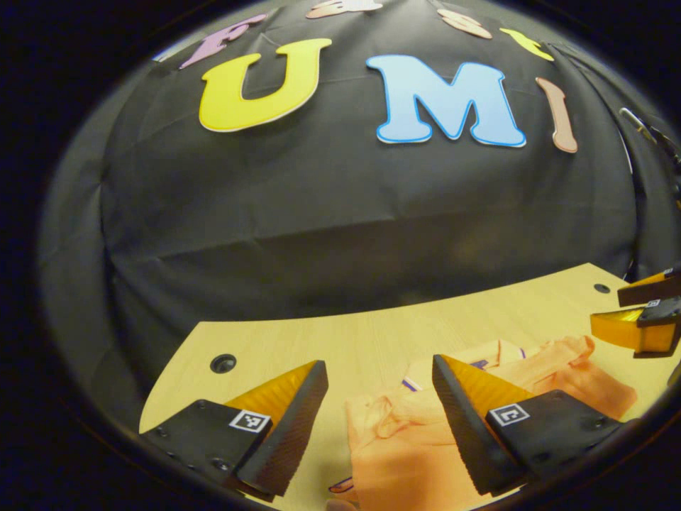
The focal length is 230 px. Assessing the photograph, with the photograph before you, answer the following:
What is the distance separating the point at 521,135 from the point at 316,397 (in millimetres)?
608

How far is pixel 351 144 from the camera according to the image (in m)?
0.37

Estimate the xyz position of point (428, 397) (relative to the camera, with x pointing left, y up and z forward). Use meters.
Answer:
(-0.097, -0.193, 0.206)

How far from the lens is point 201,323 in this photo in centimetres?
44.7

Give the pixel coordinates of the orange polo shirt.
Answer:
(410, 453)

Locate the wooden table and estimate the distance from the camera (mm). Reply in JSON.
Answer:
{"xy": [347, 341], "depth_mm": 357}

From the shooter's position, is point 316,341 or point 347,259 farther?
point 347,259

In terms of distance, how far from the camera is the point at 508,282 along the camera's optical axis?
0.43m

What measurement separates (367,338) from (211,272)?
14.85 inches

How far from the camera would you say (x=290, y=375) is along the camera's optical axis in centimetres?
11.3

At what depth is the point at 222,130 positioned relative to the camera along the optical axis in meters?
0.38

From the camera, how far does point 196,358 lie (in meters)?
0.33

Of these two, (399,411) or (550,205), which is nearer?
(399,411)

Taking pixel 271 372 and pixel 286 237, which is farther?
pixel 286 237

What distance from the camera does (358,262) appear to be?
17.01 inches

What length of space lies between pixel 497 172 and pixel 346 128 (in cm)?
31.7

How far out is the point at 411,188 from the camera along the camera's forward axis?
15.07 inches

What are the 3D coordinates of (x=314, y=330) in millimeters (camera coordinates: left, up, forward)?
(51, -156, 398)

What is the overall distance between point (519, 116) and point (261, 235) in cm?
64.8
